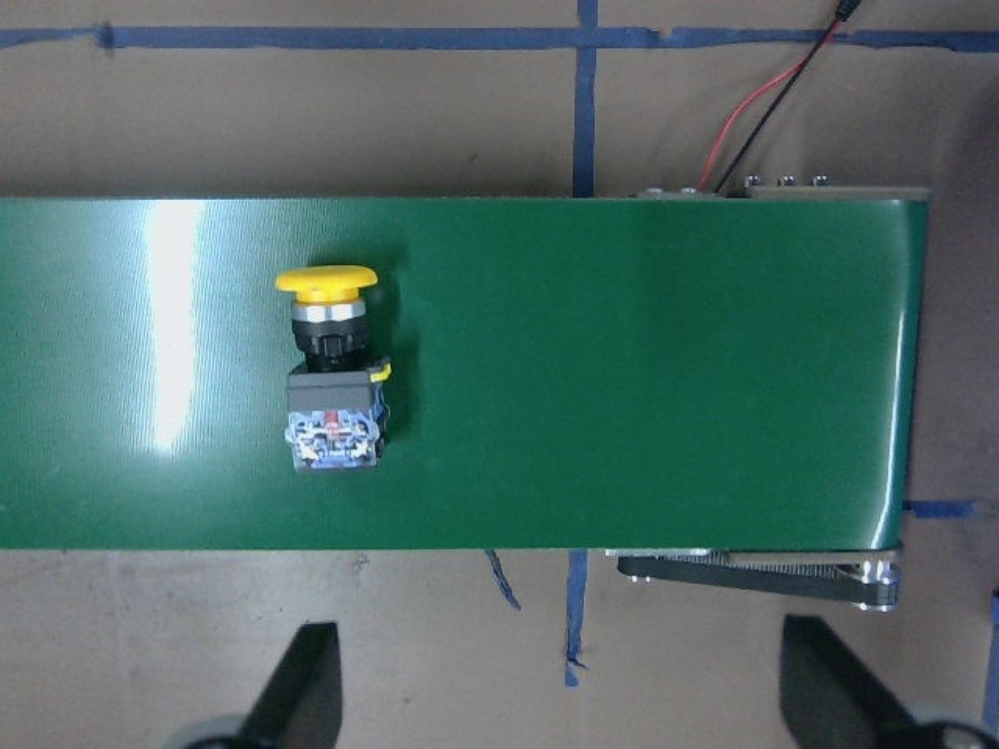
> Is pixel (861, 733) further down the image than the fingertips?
yes
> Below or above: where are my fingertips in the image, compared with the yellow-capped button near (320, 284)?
below
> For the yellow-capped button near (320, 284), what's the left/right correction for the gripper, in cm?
left by 8.1 cm
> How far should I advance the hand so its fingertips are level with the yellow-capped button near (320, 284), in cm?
12.4 cm
